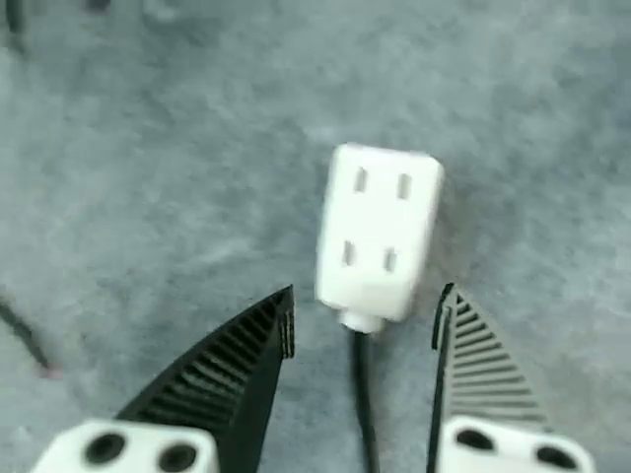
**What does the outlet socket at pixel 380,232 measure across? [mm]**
Roughly 31 mm

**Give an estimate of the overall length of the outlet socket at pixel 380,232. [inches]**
Roughly 1.9 in

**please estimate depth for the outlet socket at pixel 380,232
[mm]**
Roughly 125 mm

